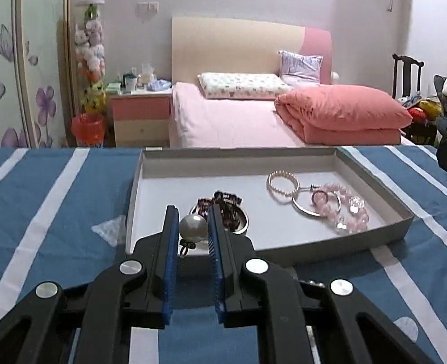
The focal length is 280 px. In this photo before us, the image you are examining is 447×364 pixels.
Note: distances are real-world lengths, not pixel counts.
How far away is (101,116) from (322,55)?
198.0cm

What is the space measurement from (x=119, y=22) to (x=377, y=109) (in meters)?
1.940

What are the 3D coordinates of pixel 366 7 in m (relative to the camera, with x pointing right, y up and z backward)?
(1.543, 1.698, -2.139)

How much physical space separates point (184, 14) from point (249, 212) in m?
2.097

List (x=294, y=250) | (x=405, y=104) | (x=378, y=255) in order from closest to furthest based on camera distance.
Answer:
(x=294, y=250) → (x=378, y=255) → (x=405, y=104)

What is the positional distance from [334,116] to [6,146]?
5.360 feet

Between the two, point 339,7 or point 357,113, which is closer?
point 357,113

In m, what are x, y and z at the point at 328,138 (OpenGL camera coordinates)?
(0.522, 0.199, -1.280)

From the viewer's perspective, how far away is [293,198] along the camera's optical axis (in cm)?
35.4

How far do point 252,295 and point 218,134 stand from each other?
4.156 feet

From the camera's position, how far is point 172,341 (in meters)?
0.183

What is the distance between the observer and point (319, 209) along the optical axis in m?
0.335

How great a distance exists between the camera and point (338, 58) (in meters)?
2.356

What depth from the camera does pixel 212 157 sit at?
1.324ft

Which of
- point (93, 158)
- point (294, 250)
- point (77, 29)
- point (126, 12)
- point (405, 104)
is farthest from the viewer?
point (405, 104)

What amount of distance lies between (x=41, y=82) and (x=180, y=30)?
3.703 feet

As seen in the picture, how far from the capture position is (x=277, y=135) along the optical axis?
4.455 ft

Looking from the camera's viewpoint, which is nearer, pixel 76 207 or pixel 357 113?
pixel 76 207

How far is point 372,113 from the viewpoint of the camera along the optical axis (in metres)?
1.238

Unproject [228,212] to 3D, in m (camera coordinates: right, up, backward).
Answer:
(0.006, -0.035, -0.310)

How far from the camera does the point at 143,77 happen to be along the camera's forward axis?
6.395 feet

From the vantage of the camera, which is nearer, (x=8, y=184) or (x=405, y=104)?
(x=8, y=184)

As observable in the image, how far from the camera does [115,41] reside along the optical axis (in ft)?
6.148
